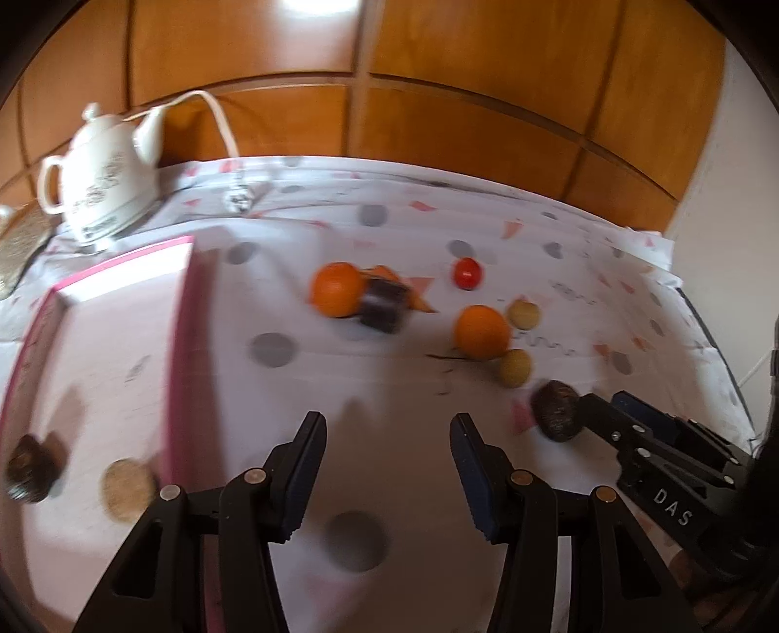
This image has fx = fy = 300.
Question: Does the red tomato at pixel (468,273) measure less than 6 centimetres from side to side? True or false?
Answer: true

Question: Need depth of the dark cut fruit at pixel (385,305) from the camera. [centimetres]
Answer: 18 centimetres

Question: How long would a straight line from the pink-rimmed tray at pixel (180,312) to the dark cut fruit at pixel (385,305) be in centimetres?
Answer: 13 centimetres

Question: Who is nearer to the camera, the red tomato at pixel (468,273) or the pink-rimmed tray at pixel (180,312)?
Answer: the pink-rimmed tray

